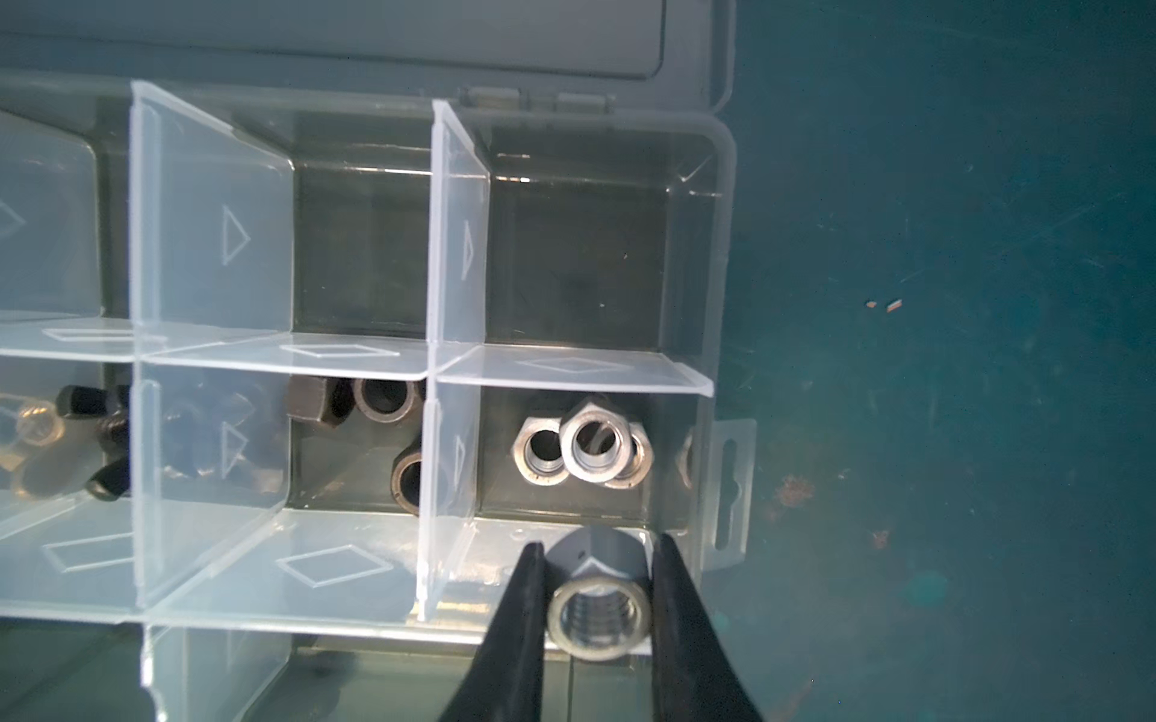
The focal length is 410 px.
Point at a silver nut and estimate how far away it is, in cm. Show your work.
Position in the image: (536, 449)
Endpoints: (532, 416), (543, 485)
Apparent size = √((543 − 532)² + (485 − 416)²) = 70 px
True size ≈ 2.4 cm
Distance from the camera = focal length × true size ÷ apparent size = 410 × 2.4 ÷ 70 = 14.1 cm
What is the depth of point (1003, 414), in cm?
16.2
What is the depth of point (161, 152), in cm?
10.3
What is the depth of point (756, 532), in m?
0.165
